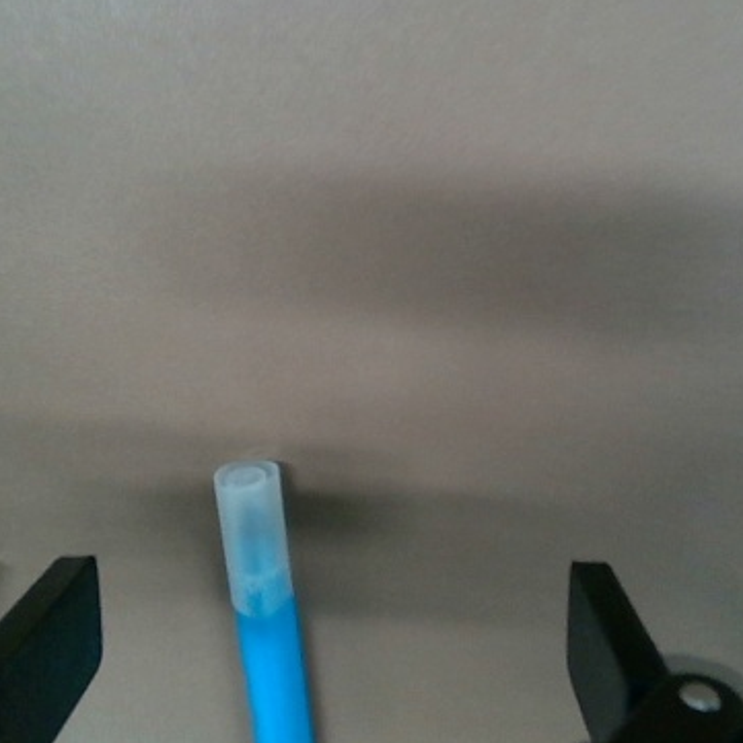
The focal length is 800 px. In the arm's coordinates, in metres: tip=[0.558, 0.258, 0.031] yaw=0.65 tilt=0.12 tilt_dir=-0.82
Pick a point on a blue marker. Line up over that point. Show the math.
Blue marker: at (248, 484)
Where the gripper would land: (349, 498)
Error right in the image: about -0.023 m
Error up in the image: about 0.008 m
Image right, in the arm's axes = (cos(yaw), sin(yaw)) = (cos(0.65), sin(0.65)) = (0.796, 0.605)
Image up, in the arm's axes = (-sin(yaw), cos(yaw)) = (-0.605, 0.796)
Move = error right * image right + error up * image up = -0.023 * (0.796, 0.605) + 0.008 * (-0.605, 0.796) = (-0.023, -0.008) m
Goal = tip + move = (0.558, 0.258) + (-0.023, -0.008) = (0.535, 0.250) m
Length of the move = sqrt((-0.023)^2 + (-0.008)^2) = 0.024 m
Lined up before the move (within 0.02 m)? 0.024 >= 0.02, so no
